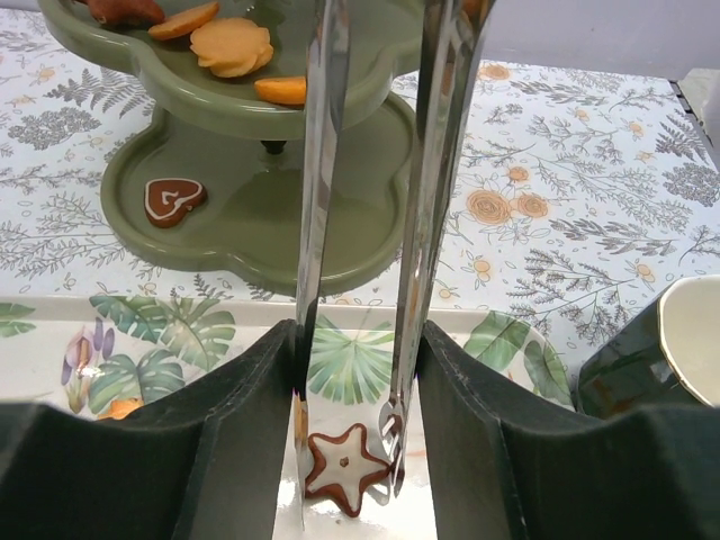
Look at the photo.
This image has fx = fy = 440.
Prompt: Does the spot at pixel (317,385) appear closer to the camera than the spot at pixel (672,162) in this picture? Return a boolean.
Response: true

Prompt: How far from the camera would you say the spot at pixel (93,394) is (metres)? A rough figure will do.
Response: 0.27 m

Prompt: Can you tell how far the spot at pixel (43,61) is from the camera (metres)? A rough figure will do.
Response: 0.45 m

Prompt: For this image, is the spot at pixel (72,279) less than 0.2 m away from the camera? Return a boolean.
Response: false

Prompt: What distance separates the spot at pixel (677,114) from the camera (metres)? A rough figure will do.
Response: 0.49 m

Prompt: Between the spot at pixel (43,61) and the spot at pixel (677,114), what's the distance (metres)? A rough figure will do.
Response: 0.68 m

Prompt: How far from the camera would you say the spot at pixel (105,75) is (metres)? A rough figure will do.
Response: 0.44 m

Prompt: How far does the spot at pixel (93,394) sit from the spot at pixel (317,385) (metres)? A rough figure will do.
Response: 0.14 m

